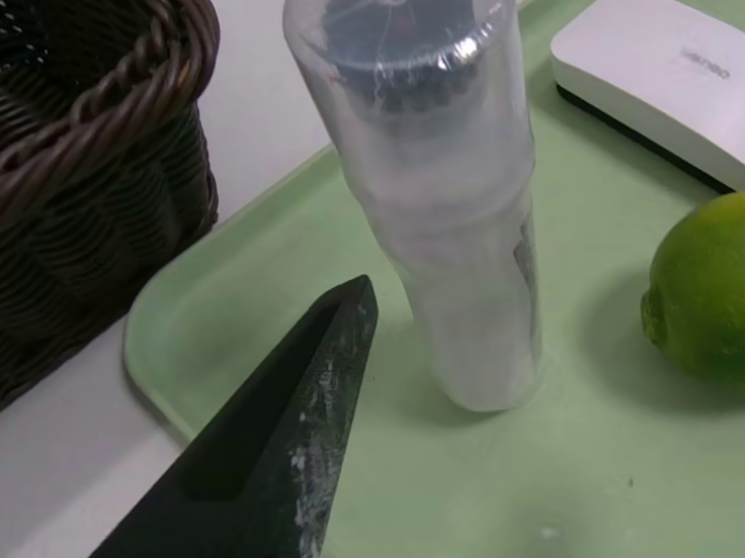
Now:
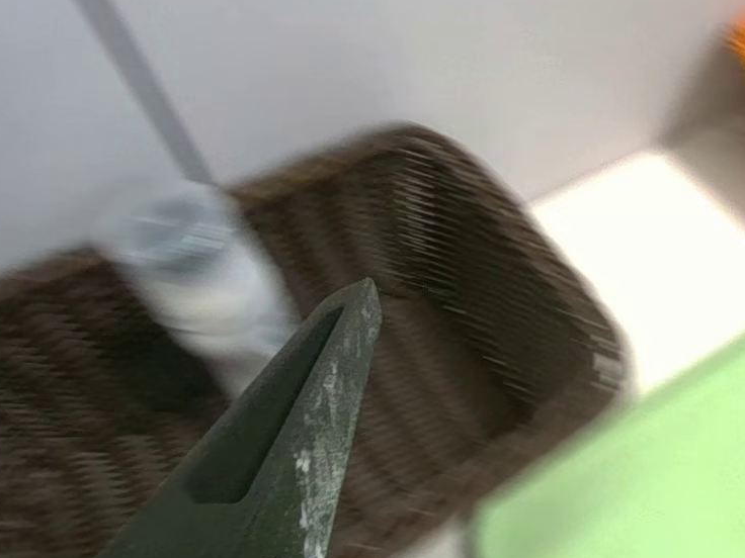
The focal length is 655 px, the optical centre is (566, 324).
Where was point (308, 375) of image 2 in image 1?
on the gripper
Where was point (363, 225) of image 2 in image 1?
out of view
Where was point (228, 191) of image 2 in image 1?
out of view
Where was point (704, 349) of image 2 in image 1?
hidden
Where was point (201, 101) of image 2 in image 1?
out of view
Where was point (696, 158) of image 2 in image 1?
out of view
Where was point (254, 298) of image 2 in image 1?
out of view
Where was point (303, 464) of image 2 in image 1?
on the gripper
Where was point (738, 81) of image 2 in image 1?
out of view
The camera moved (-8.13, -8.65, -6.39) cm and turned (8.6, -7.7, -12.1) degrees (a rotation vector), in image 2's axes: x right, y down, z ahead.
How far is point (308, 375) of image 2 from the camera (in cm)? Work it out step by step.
Same point in image 1: it moves with the camera, so can't triangulate
Depth by eye ≈ 9.3 cm
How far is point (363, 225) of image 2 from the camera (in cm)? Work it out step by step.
Same point in image 1: out of view, so can't triangulate
Depth by eye ≈ 36.2 cm
